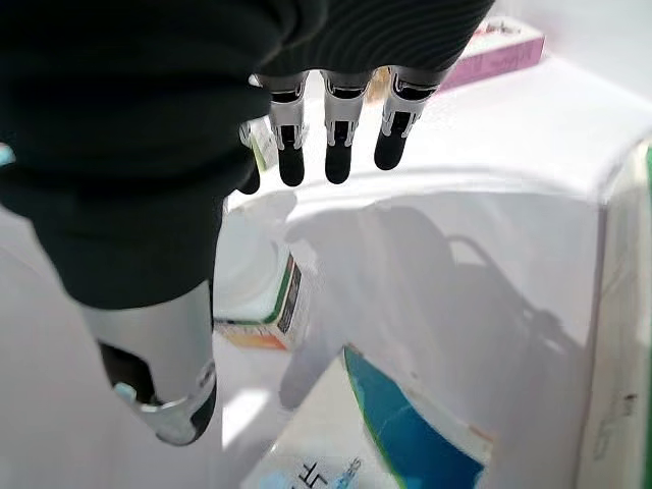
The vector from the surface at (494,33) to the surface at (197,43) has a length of 34cm.
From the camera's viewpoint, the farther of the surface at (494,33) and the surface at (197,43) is the surface at (494,33).
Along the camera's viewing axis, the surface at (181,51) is 4cm out.
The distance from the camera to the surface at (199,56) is 4cm.
